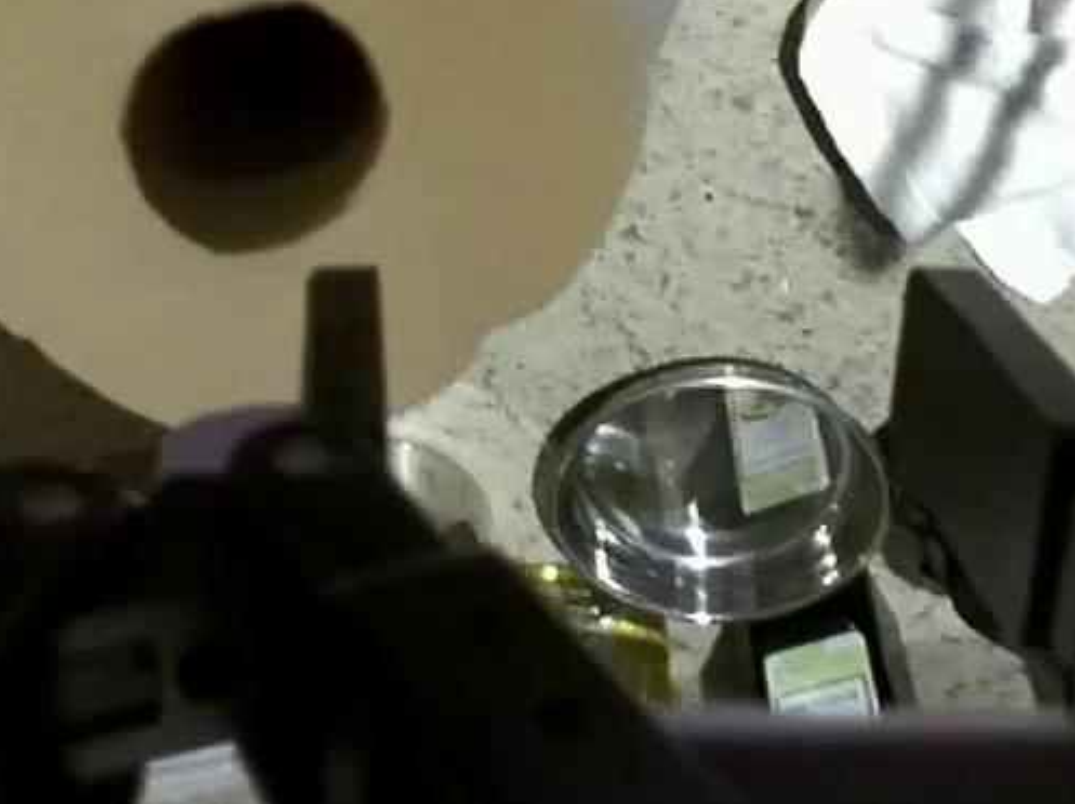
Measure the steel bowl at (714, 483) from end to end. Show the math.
True span ≈ 13.7 cm
Edge pixels: (533, 490), (883, 490)
Span in pixels = 883 - 533 = 350 px
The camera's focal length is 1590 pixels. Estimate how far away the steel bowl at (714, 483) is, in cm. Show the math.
Depth = focal length * true span / span in pixels = 1590 * 13.7 / 350 = 62.2 cm
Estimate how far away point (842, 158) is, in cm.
56.2
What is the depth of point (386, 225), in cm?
25.5
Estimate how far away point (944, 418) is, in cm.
15.5
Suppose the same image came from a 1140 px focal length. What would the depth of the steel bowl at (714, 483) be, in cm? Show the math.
Depth = focal length * true span / span in pixels = 1140 * 13.7 / 350 = 44.6 cm
